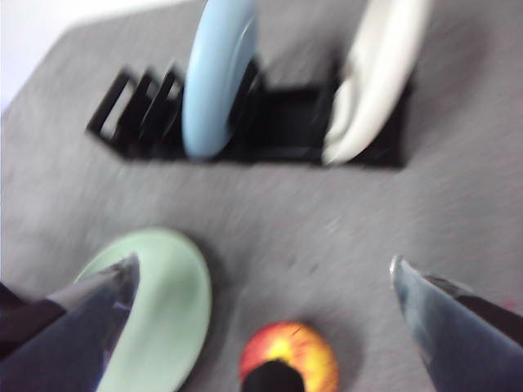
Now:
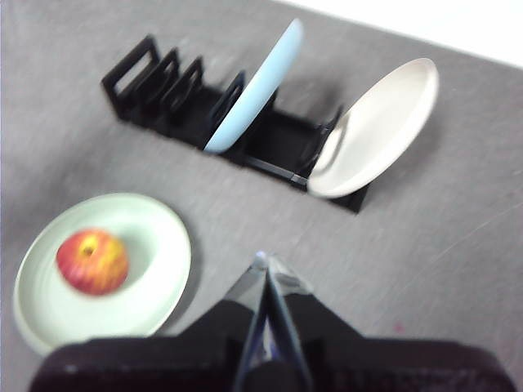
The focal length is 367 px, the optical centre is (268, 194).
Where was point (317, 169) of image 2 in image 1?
[335, 133]
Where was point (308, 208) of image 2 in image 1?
[339, 183]
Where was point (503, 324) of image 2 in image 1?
out of view
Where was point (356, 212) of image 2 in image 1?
[403, 167]
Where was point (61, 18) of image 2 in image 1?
[66, 89]
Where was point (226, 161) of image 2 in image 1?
[234, 163]
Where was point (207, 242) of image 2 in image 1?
[231, 260]
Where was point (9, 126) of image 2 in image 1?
[35, 204]
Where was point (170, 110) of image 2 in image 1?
[161, 131]
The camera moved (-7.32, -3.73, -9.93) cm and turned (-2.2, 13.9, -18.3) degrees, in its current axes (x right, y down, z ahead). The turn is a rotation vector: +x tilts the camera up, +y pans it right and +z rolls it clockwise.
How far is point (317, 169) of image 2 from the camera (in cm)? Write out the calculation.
Match in image 1: (335, 133)
Lens distortion: small
With the camera's turn undone = (335, 133) rotated by (2.2, -13.9, 18.3) degrees = (265, 130)
Disparity in x = 265 - 317 = -52 px
Pixels from centre = 265 - 268 = -3 px
Depth = (focal length · move right - pixels from centre · move ahead) / disparity = (367 · (-7.32) - (-3) · (-9.93)) / (-52) = (-2686.44 - 29.79) / (-52) = -2716.23 / (-52) = 52.2 cm
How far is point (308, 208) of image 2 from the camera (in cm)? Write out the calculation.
Match in image 1: (339, 183)
Lens distortion: small
With the camera's turn undone = (339, 183) rotated by (2.2, -13.9, 18.3) degrees = (253, 178)
Disparity in x = 253 - 308 = -55 px
Pixels from centre = 253 - 268 = -15 px
Depth = (focal length · move right - pixels from centre · move ahead) / disparity = (367 · (-7.32) - (-15) · (-9.93)) / (-55) = (-2686.44 - 148.95) / (-55) = -2835.39 / (-55) = 51.6 cm
